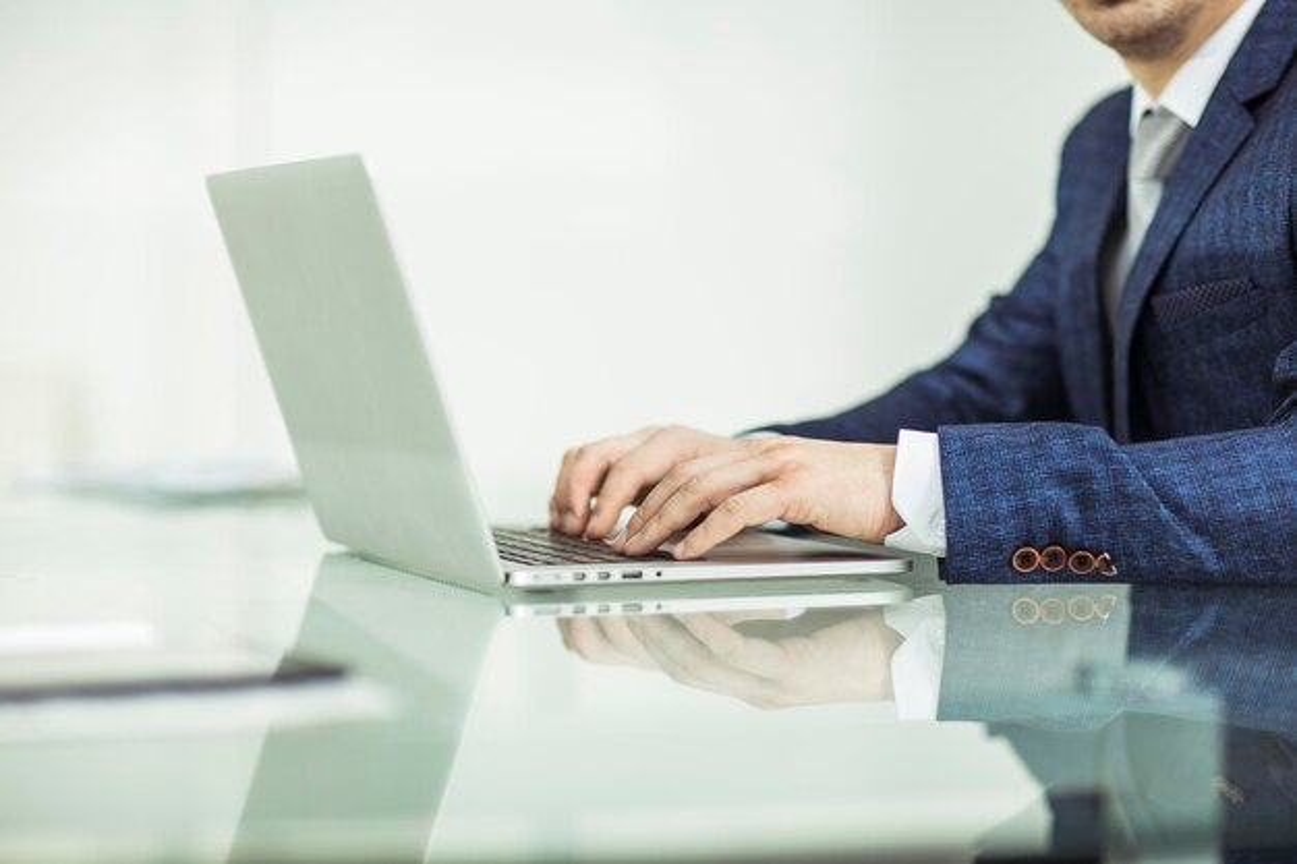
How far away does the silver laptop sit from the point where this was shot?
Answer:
1.57 m
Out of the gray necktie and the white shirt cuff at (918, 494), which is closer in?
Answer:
the white shirt cuff
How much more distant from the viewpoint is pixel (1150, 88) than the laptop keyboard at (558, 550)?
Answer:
0.57 m
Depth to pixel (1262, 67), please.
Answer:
2.05 m
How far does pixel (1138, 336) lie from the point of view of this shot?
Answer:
2.12 m
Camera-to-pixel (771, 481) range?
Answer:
1.65 m
